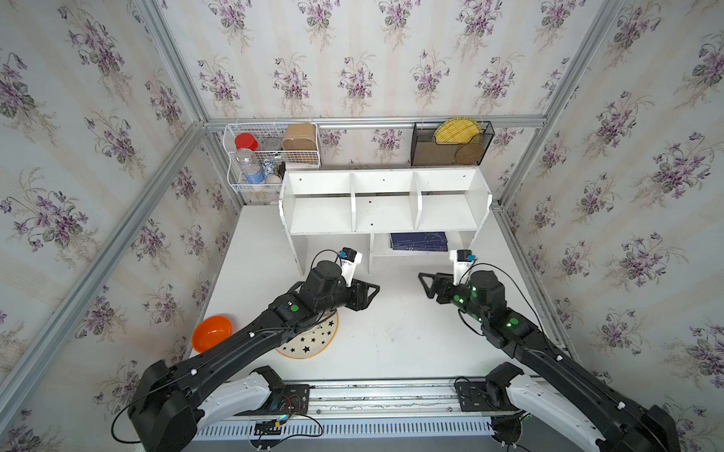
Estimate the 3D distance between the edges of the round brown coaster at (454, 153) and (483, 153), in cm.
10.3
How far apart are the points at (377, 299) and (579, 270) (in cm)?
65.9
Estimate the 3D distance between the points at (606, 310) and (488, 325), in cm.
47.1
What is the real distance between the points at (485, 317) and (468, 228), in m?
0.30
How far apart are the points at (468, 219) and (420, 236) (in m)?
0.17
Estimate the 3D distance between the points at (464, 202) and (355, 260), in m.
0.44
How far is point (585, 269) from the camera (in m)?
0.87
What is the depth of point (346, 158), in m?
1.12
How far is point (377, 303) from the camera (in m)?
0.92
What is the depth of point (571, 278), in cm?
92.0
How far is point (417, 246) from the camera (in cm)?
90.6
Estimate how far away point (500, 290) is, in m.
0.57
